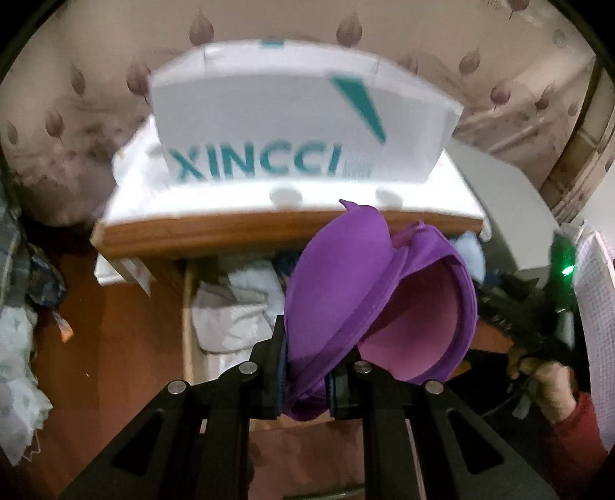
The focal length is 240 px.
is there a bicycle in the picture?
no, there isn't

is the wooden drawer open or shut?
the drawer is pulled open.

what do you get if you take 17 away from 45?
45 minus 17 is 28.

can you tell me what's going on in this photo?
a gripper holds a purple padded piece of clothing over an open wooden drawer with white fabric inside, with a white xincci box on top and a person's hand holding a black device at the right.

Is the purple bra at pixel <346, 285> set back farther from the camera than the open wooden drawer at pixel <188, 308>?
No

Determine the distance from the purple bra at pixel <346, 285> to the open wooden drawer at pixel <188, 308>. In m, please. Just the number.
0.279

